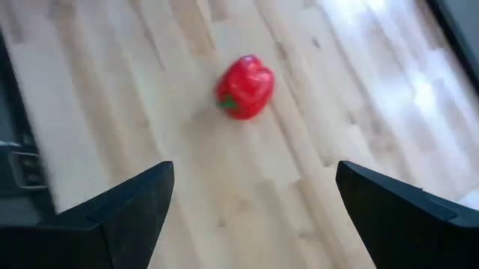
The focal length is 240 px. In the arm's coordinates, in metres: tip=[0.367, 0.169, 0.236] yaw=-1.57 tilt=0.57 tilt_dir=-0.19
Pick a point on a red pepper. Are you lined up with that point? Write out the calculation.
Red pepper: pixel (245, 86)
Where the gripper would land: (224, 181)
Offset right in the image ≈ 0.019 m
Offset up in the image ≈ 0.118 m
Image right, in the arm's axes = (cos(yaw), sin(yaw)) = (cos(-1.57), sin(-1.57)) = (0.001, -1.000)
Image up, in the arm's axes = (-sin(yaw), cos(yaw)) = (1.000, 0.001)
Move = offset right · image right + offset up · image up = 0.019 · (0.001, -1.000) + 0.118 · (1.000, 0.001) = (0.118, -0.019) m
Goal = tip + move = (0.367, 0.169) + (0.118, -0.019) = (0.485, 0.150) m
Length of the move = √(0.118² + (-0.019)²) = 0.120 m
Lined up (within 0.02 m)? 0.120 ≥ 0.02, so no
